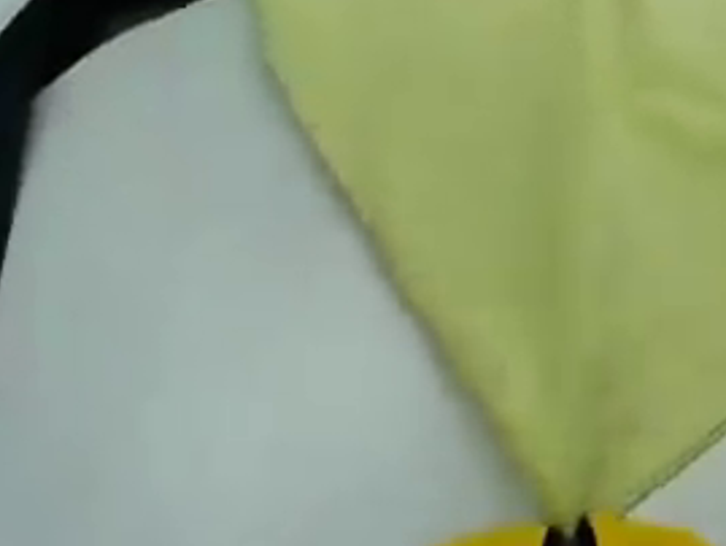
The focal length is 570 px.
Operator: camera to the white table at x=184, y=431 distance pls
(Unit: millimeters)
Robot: About 144 mm
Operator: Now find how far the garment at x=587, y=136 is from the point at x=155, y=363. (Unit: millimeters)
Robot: About 144 mm
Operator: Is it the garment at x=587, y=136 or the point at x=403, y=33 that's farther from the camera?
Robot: The point at x=403, y=33
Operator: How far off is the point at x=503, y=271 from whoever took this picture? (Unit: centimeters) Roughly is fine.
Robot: About 15 cm
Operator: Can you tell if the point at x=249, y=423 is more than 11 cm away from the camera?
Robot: Yes
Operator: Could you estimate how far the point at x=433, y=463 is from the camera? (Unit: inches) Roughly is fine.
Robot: About 5 in
